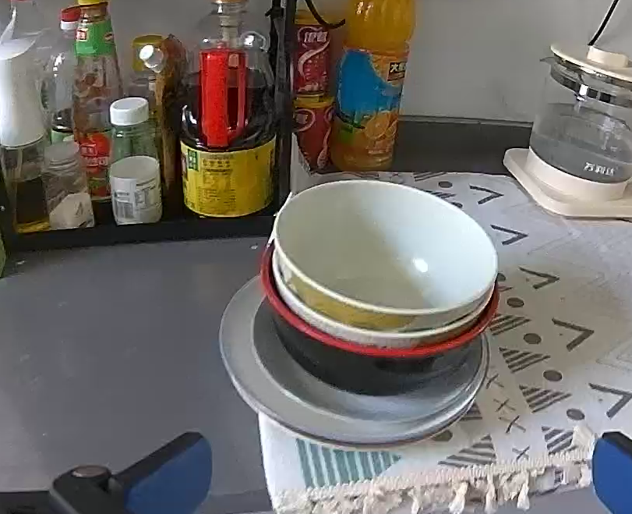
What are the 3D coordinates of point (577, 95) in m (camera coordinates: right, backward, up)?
(0.302, -0.619, 0.196)

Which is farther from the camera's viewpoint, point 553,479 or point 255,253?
point 255,253

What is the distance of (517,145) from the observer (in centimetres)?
79.9

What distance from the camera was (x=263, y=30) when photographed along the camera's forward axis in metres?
0.523

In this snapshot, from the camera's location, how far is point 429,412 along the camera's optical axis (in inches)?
14.53

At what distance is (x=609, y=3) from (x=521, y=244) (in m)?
0.414

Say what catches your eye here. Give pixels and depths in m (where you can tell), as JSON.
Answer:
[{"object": "patterned cloth", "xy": [630, 324], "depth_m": 0.512}, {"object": "glass kettle", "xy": [598, 137]}, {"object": "orange juice bottle", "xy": [376, 67], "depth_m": 0.635}, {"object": "pale bowl", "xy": [388, 254], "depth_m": 0.437}]

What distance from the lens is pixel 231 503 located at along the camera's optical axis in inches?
14.50

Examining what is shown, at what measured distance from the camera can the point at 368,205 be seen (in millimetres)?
439

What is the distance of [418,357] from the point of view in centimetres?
34.9

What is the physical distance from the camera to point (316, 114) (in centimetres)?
68.0

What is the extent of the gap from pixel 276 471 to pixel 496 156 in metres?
0.570

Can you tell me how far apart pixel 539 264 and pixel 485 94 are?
1.001ft

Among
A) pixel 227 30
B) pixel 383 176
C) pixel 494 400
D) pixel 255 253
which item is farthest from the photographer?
pixel 383 176

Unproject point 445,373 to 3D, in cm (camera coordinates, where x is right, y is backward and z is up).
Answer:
(8.6, -37.9, -7.9)

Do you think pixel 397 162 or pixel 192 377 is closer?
pixel 192 377

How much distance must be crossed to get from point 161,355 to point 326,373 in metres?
0.164

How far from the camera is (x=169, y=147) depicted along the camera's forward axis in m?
0.583
